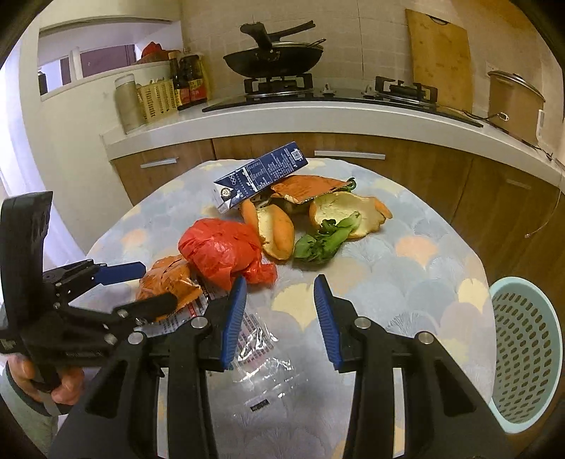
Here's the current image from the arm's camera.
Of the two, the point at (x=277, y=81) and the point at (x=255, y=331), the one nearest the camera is the point at (x=255, y=331).
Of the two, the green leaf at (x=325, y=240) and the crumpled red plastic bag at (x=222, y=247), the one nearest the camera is the crumpled red plastic bag.
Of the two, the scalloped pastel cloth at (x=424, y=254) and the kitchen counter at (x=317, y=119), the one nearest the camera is the scalloped pastel cloth.
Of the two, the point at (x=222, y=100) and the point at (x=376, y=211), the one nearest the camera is the point at (x=376, y=211).
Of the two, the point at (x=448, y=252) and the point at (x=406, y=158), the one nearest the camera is the point at (x=448, y=252).
